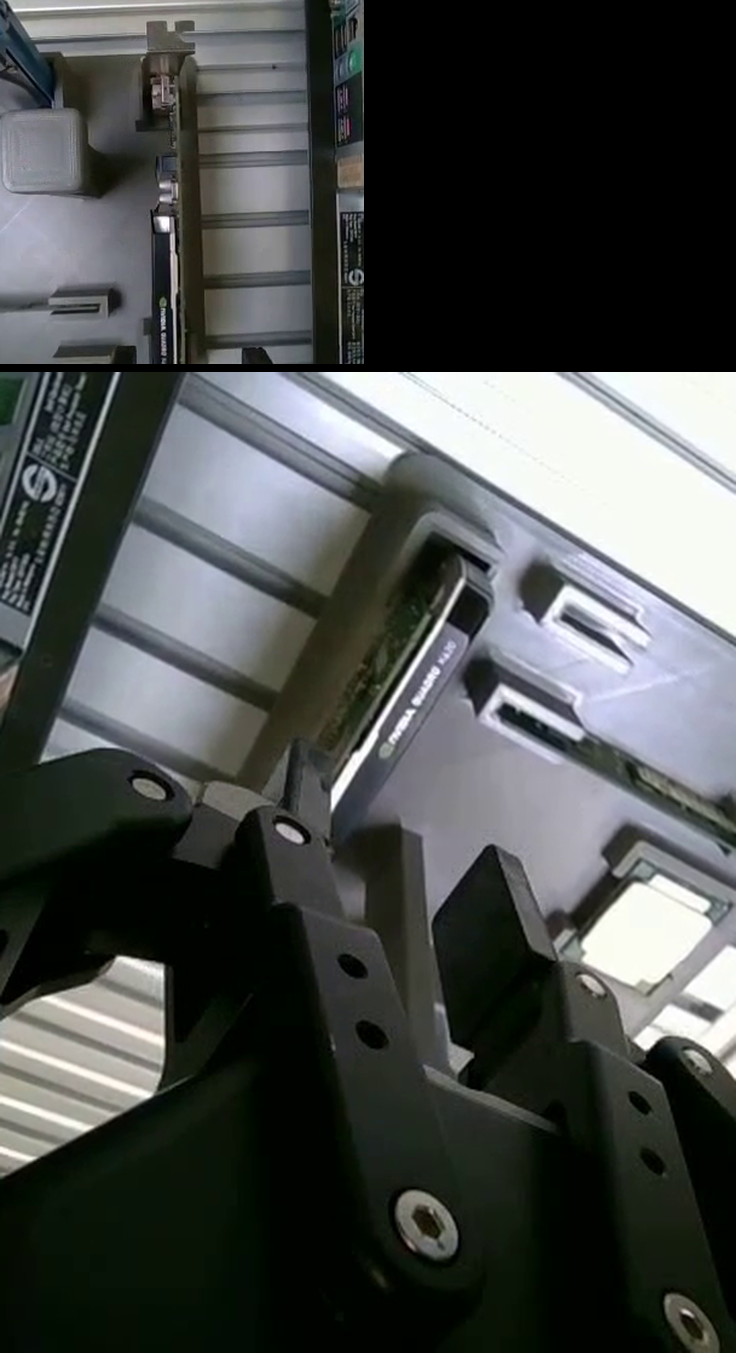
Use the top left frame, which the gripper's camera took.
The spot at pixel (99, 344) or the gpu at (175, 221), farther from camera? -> the spot at pixel (99, 344)
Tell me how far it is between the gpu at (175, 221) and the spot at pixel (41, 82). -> 10.1 centimetres
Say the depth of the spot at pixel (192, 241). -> 30.2 centimetres
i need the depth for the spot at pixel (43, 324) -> 29.5 centimetres
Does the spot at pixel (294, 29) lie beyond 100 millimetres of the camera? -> yep
